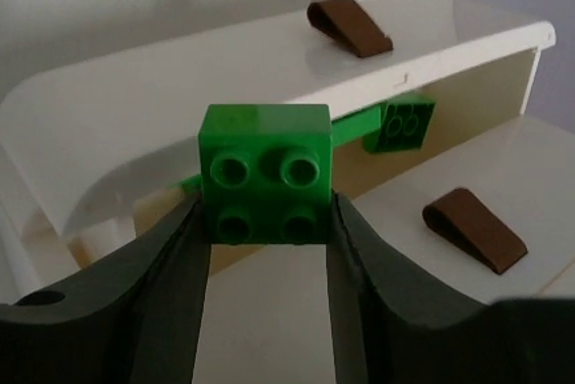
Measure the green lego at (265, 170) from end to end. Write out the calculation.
Actual size ≈ 3.7 cm
Endpoints: (265, 106), (265, 243)
Size in the image = 243 − 106 = 137 px
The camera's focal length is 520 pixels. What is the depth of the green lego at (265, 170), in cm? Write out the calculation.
Distance = focal length × actual size ÷ size in the image = 520 × 3.7 ÷ 137 = 14.0 cm
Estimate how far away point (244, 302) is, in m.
0.178
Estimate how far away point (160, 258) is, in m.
0.090
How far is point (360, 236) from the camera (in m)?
0.101
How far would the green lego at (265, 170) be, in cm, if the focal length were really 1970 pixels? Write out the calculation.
Distance = focal length × actual size ÷ size in the image = 1970 × 3.7 ÷ 137 = 53.2 cm
